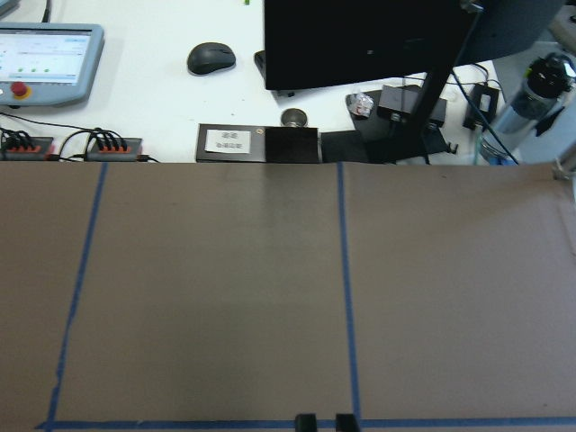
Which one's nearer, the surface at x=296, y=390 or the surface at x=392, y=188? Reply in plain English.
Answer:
Going with the surface at x=296, y=390.
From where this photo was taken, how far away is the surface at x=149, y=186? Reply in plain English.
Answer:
It's 0.693 meters away.
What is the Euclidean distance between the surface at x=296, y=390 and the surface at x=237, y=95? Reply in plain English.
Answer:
Approximately 0.620 meters.
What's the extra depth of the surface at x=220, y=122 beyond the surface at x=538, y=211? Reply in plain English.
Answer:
0.180 meters behind.
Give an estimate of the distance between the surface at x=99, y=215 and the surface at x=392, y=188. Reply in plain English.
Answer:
They're about 0.485 meters apart.
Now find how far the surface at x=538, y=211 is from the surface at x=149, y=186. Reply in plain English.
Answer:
Just about 0.653 meters.
